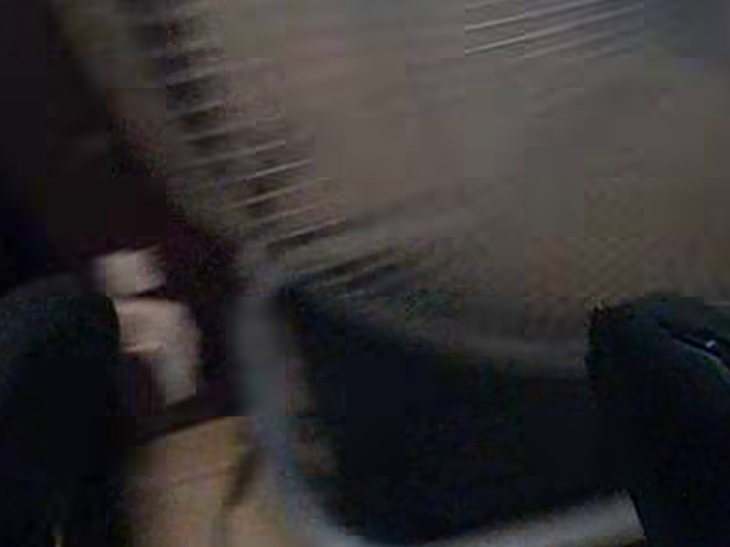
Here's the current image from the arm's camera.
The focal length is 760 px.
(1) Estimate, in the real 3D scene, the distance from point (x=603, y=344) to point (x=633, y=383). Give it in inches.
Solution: Approximately 0.3 inches
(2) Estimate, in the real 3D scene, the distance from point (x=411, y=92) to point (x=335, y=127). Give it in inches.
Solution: Approximately 1.1 inches
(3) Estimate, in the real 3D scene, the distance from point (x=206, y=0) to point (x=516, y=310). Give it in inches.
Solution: Approximately 6.6 inches
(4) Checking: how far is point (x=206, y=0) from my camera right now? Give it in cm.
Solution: Approximately 21.7 centimeters
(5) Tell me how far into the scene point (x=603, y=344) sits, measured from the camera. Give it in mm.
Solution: Approximately 101 millimeters
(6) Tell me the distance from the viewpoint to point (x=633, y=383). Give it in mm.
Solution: Approximately 94 millimeters
